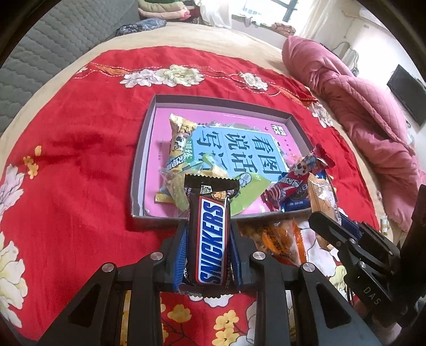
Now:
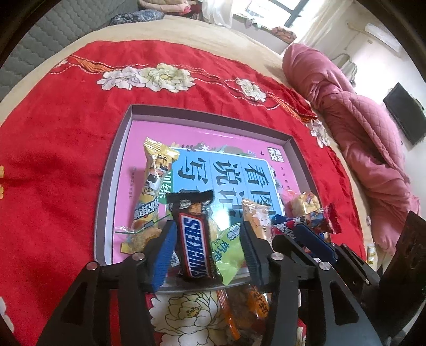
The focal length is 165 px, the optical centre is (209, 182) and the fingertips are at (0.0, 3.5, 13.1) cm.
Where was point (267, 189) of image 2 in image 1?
[272, 155]
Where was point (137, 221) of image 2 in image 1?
[170, 171]
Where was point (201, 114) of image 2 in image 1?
[212, 99]
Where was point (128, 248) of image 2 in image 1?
[162, 196]
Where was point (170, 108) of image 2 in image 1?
[186, 95]
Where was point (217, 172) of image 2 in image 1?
[228, 141]
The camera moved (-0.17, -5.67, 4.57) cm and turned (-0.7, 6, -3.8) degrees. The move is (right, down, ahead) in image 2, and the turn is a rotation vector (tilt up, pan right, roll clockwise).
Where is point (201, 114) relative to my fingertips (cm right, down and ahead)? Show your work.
Match in image 1: (212, 99)
Lens distortion: too large to triangulate
Estimated depth ≈ 23.5 cm
Right of the camera ≈ -1.2 cm
Down from the camera ≈ -10.4 cm
Offset = (right, down, depth) − fingertips = (-1.2, -10.4, 23.5) − (0.0, 3.5, 13.1) = (-1.2, -13.9, 10.4) cm
Between the fingers? no
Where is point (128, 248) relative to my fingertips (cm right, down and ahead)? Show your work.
Match in image 1: (162, 196)
Lens distortion: too large to triangulate
Estimated depth ≈ 13.4 cm
Right of the camera ≈ -7.7 cm
Down from the camera ≈ 6.3 cm
Offset = (right, down, depth) − fingertips = (-7.7, 6.3, 13.4) − (0.0, 3.5, 13.1) = (-7.7, 2.8, 0.3) cm
Between the fingers? no
